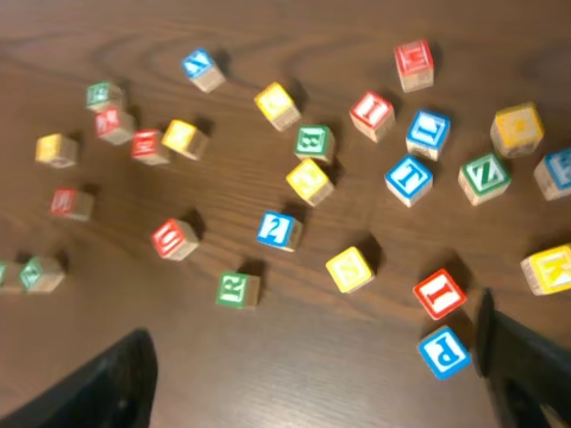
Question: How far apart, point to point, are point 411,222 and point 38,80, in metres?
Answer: 0.553 metres

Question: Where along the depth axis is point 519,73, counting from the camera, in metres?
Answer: 0.346 metres

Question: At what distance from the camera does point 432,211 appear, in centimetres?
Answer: 34.7 centimetres

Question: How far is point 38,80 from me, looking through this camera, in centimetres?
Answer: 56.6 centimetres

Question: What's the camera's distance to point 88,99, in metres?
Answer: 0.479 metres

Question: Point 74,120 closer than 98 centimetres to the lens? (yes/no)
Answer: Yes

